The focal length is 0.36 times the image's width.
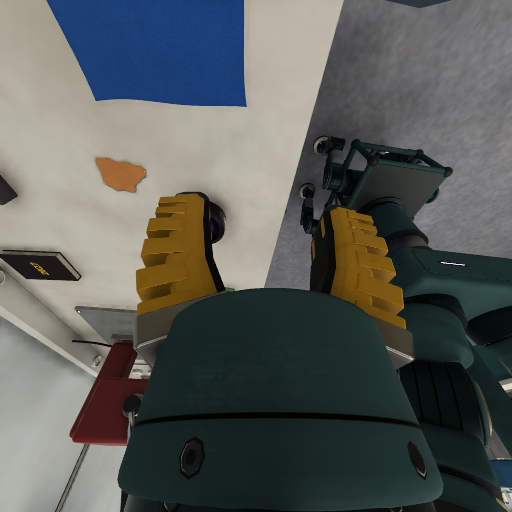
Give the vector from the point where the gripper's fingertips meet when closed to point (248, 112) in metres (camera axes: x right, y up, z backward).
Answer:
(-0.015, 0.181, -0.159)

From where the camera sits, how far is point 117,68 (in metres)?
0.246

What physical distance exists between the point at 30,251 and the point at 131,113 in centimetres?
43.8

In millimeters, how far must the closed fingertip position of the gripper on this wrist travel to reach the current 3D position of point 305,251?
1576

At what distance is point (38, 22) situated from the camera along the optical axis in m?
0.221

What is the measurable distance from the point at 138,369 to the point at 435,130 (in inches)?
78.20

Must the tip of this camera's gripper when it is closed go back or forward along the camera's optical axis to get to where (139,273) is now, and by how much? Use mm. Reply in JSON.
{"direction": "back", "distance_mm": 50}

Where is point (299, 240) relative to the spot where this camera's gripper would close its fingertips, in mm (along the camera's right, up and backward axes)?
(328, 104, -1443)

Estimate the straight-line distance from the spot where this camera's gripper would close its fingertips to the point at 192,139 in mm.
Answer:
262

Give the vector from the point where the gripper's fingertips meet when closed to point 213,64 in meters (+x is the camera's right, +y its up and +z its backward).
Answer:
(-0.056, 0.214, -0.125)

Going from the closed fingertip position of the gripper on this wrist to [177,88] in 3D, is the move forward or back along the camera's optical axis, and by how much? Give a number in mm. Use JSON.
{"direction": "forward", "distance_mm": 141}

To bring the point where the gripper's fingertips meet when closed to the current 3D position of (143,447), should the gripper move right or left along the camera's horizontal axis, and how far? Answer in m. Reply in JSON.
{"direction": "left", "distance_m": 0.025}

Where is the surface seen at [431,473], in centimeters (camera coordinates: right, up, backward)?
(2.8, -3.5, -3.3)

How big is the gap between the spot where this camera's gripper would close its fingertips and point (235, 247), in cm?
34.3

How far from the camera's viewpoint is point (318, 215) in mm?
1397

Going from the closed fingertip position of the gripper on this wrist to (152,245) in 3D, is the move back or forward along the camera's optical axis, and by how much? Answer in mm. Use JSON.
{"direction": "back", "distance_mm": 41}

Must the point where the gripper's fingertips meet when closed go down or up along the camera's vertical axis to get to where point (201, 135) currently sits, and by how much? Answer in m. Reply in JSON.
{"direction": "up", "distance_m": 0.162}

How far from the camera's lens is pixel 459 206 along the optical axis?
133.6cm

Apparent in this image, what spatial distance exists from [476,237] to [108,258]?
2255 mm

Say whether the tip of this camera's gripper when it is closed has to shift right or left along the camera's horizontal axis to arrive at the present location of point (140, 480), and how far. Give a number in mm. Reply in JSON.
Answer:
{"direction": "left", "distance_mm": 23}
